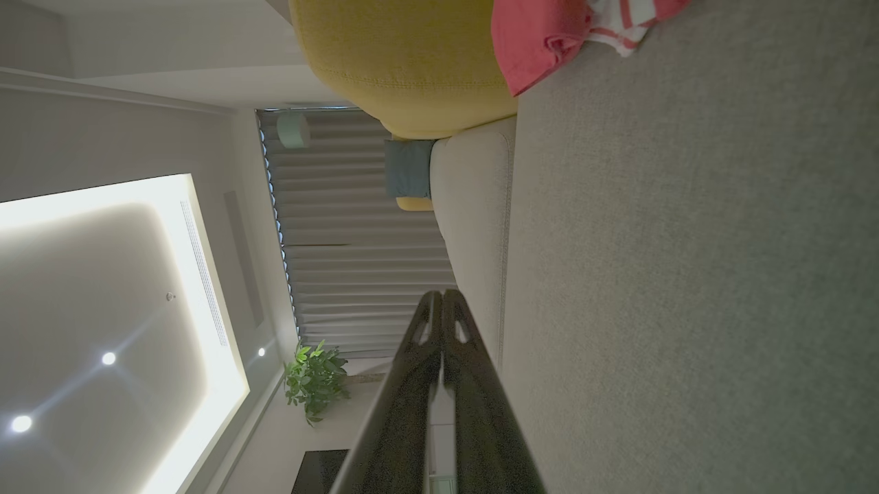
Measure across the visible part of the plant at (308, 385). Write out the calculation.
Real size ≈ 73.6 cm
Endpoints: (288, 402), (342, 358)
Apparent size = √((342 - 288)² + (402 - 358)²) = 70 px
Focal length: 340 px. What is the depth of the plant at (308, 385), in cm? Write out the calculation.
Depth = focal length · real size / apparent size = 340 · 73.6 / 70 = 357.5 cm
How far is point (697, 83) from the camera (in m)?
0.13
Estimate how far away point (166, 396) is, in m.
2.62
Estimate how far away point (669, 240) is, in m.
0.15
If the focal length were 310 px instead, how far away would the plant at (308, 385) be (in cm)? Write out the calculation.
Depth = focal length · real size / apparent size = 310 · 73.6 / 70 = 325.9 cm
